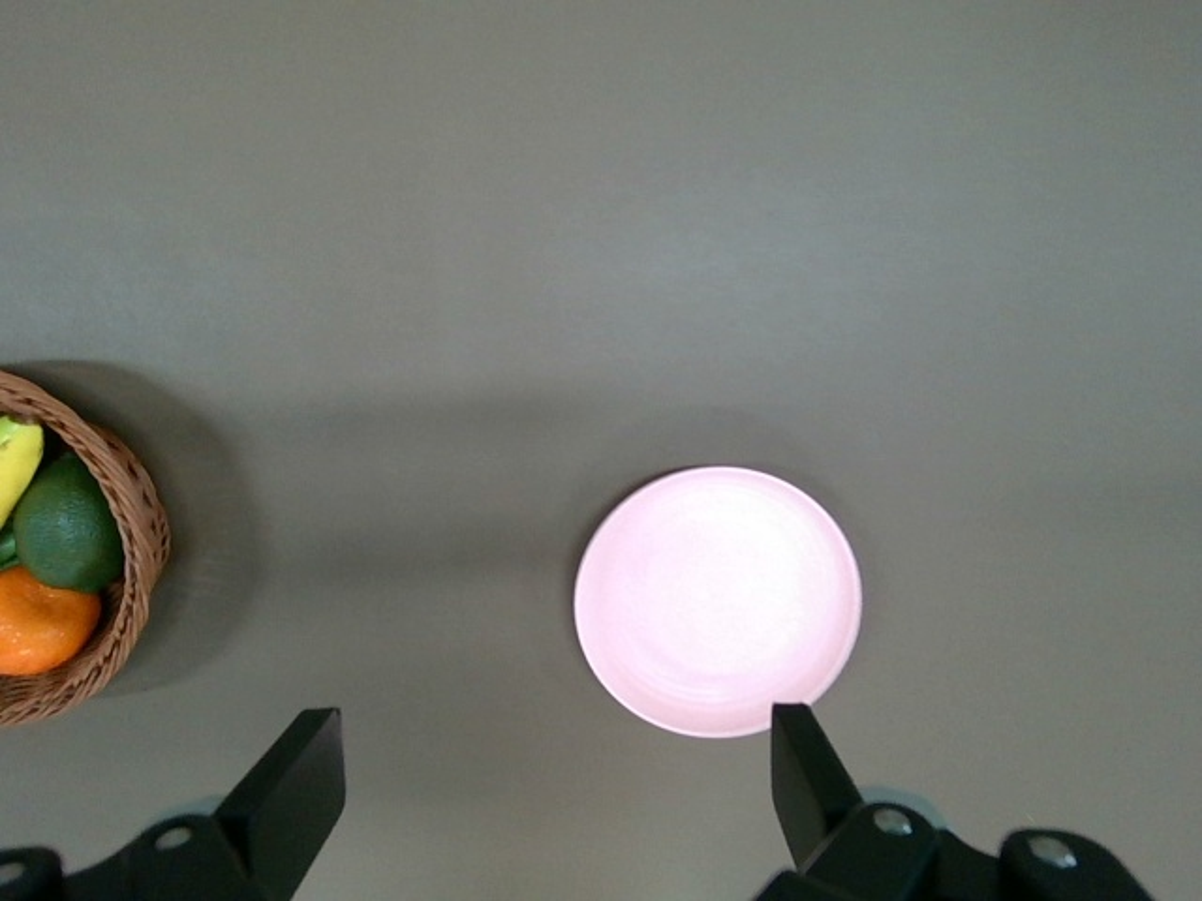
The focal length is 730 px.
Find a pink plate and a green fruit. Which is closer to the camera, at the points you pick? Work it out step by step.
Pink plate: at (716, 580), depth ≈ 51.6 cm
Green fruit: at (64, 526), depth ≈ 44.9 cm
Comparison: 44.9 < 51.6
Answer: green fruit
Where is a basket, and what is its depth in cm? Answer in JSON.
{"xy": [30, 699], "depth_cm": 48.0}
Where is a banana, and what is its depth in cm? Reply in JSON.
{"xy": [23, 442], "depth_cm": 43.3}
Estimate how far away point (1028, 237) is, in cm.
48.1
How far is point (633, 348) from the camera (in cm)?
49.8
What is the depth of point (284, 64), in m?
0.47
